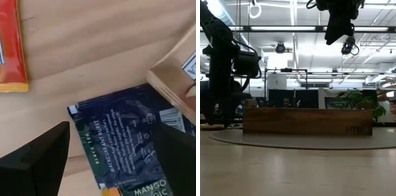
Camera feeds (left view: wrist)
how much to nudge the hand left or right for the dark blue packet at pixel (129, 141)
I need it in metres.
right by 0.01 metres
